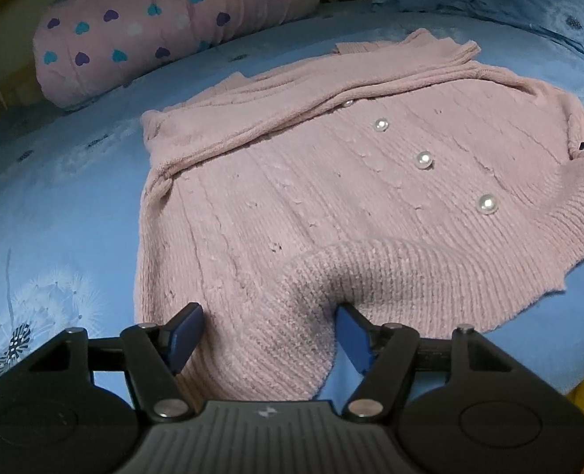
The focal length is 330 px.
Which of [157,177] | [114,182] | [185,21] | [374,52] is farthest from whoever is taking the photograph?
[185,21]

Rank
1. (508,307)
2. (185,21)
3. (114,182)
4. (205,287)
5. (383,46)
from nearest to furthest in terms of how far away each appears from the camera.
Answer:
(508,307) → (205,287) → (114,182) → (383,46) → (185,21)

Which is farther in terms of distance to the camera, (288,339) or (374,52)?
(374,52)

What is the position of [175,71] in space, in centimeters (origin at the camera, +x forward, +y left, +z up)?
(69.5, 27.6, 40.4)

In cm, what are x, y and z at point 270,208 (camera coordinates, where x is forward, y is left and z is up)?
(22.2, 1.4, 1.9)

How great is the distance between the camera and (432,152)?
222mm

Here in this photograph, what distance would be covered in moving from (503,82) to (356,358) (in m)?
0.354

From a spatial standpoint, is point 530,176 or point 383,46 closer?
point 530,176

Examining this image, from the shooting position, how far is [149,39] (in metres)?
0.697

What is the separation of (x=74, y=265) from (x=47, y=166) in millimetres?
377

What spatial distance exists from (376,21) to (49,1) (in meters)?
1.352

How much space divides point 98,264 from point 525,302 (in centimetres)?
28.9

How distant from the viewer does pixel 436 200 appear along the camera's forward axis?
0.184m

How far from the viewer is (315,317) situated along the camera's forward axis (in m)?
0.136

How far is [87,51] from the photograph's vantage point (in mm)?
651

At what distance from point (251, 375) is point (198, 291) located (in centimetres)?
6.7

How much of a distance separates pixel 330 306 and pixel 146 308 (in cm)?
10.1

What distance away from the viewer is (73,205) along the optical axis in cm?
33.0

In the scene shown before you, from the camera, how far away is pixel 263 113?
0.311 meters

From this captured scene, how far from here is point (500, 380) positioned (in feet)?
0.203

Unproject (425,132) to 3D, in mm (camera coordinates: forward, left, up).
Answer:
(245, -110, 85)

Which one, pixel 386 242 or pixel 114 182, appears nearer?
pixel 386 242

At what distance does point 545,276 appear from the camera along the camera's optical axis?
0.408ft
